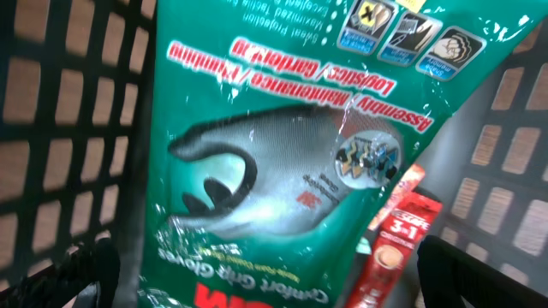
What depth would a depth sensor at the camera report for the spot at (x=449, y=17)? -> Roughly 0.098 meters.
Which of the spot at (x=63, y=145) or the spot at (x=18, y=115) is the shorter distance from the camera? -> Closer: the spot at (x=18, y=115)
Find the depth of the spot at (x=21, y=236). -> Roughly 0.137 meters from the viewpoint.
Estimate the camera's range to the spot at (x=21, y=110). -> Estimated at 0.120 meters.
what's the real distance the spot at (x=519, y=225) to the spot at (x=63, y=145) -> Around 0.240 meters.
